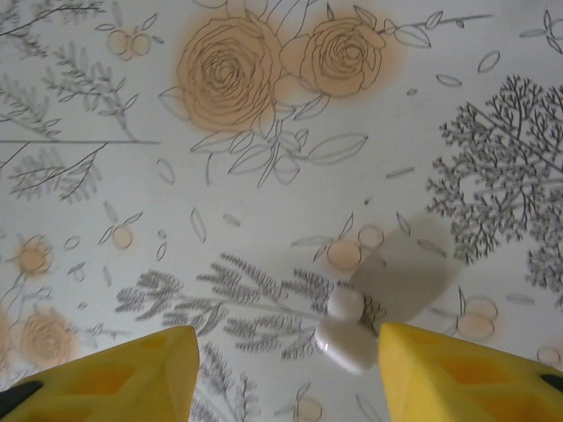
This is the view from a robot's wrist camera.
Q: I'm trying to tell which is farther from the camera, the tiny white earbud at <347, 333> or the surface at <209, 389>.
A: the surface at <209, 389>
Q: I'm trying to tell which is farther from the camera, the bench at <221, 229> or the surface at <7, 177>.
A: the surface at <7, 177>
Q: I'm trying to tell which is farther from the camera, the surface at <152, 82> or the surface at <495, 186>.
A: the surface at <152, 82>
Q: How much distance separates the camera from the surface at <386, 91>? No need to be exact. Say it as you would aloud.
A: eleven centimetres
